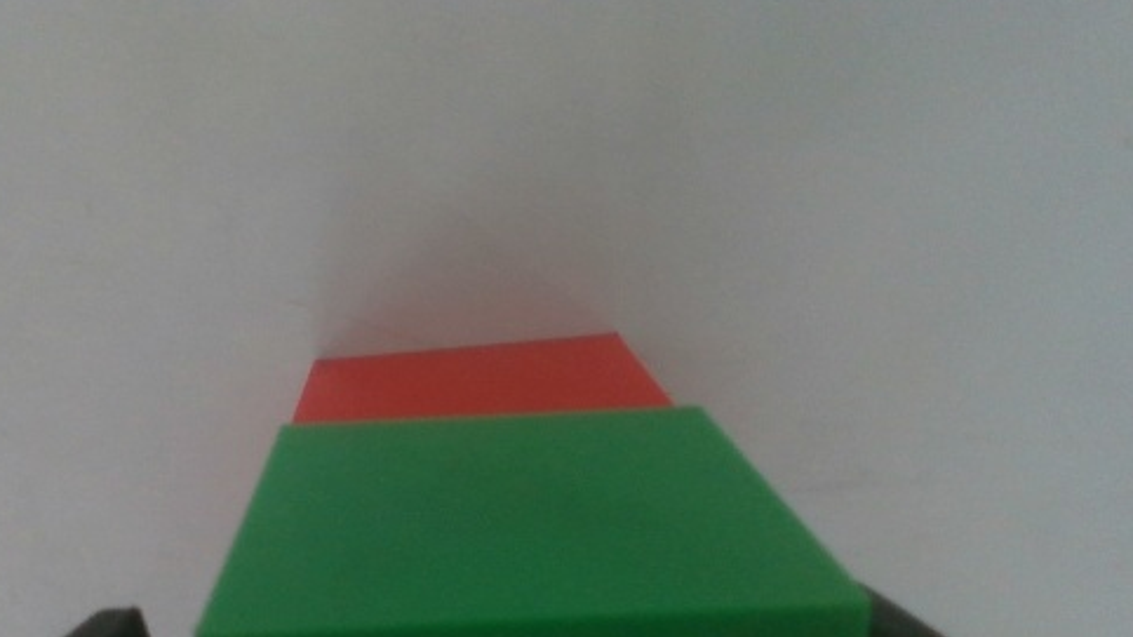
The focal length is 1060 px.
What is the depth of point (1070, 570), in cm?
18.3
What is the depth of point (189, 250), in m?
0.166
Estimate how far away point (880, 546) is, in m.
0.181
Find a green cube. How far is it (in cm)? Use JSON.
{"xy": [534, 628], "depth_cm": 8.2}
